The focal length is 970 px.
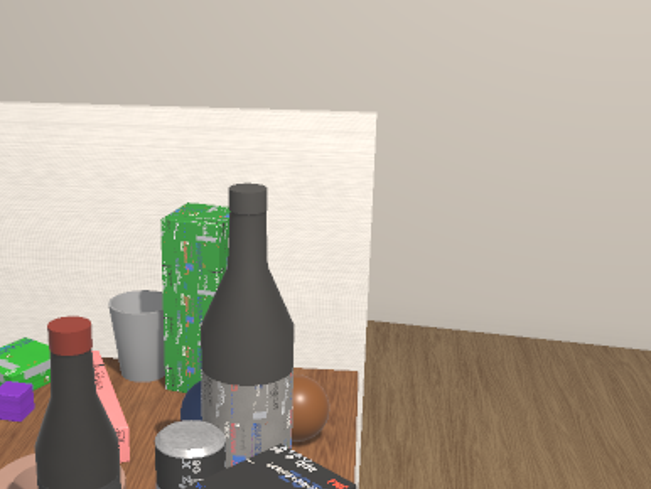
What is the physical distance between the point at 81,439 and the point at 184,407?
277 mm

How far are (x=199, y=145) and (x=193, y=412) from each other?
0.551 m

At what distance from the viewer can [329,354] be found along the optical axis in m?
1.470

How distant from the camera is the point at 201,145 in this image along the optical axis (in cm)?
138.1

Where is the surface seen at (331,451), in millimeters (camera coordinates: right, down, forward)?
(6, 206, 961)

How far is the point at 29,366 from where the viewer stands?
105.3 centimetres

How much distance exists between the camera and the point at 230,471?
1.720 ft

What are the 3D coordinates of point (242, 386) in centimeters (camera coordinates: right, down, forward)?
(-6.6, 11.3, 75.8)

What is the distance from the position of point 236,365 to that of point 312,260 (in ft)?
2.226

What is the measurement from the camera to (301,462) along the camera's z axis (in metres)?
0.536

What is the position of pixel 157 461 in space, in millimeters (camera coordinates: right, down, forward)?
(-124, 160, 704)

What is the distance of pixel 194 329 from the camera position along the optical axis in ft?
3.421

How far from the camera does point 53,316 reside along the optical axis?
1.473 meters

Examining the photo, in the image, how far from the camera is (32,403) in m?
1.015

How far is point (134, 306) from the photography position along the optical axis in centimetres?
112.3
